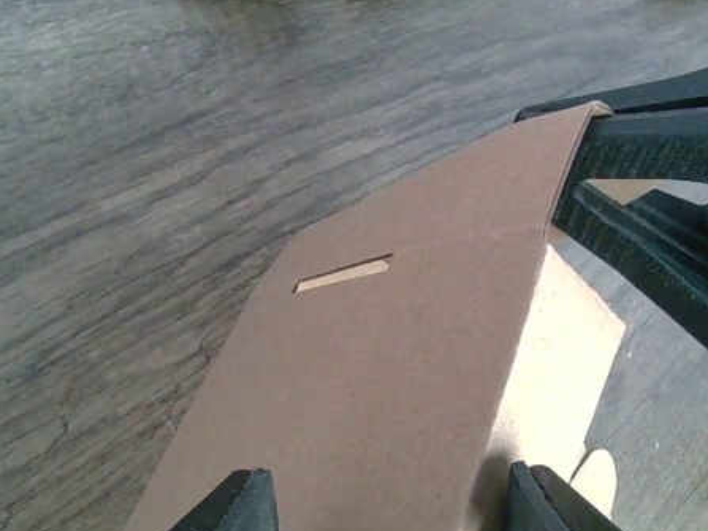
Measured from the camera, the surface at column 224, row 64 is 0.223 meters away.
The surface at column 555, row 316 appears at a camera distance of 0.104 meters.
The surface at column 555, row 316 lies at a distance from the surface at column 224, row 64 of about 0.164 meters.
As for the surface at column 393, row 275 and the surface at column 59, row 37, the farther away is the surface at column 59, row 37.
Measured point to point, the surface at column 542, row 265 and the surface at column 59, row 37 are 0.170 meters apart.
As far as I can tell, the surface at column 40, row 95 is 0.192 meters from the camera.
The camera is separated from the surface at column 124, row 225 by 0.197 meters.
As far as I can tell, the surface at column 542, row 265 is 0.103 meters from the camera.
